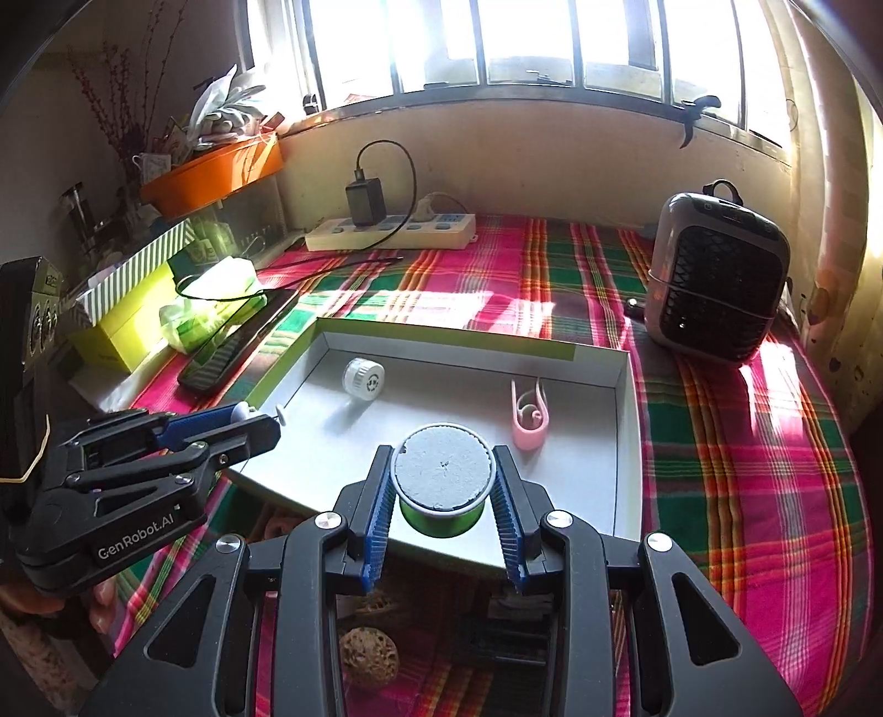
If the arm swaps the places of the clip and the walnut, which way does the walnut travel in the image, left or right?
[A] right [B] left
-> A
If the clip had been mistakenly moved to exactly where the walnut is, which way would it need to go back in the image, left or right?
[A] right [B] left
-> A
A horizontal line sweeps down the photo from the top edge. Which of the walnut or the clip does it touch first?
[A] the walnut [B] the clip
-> B
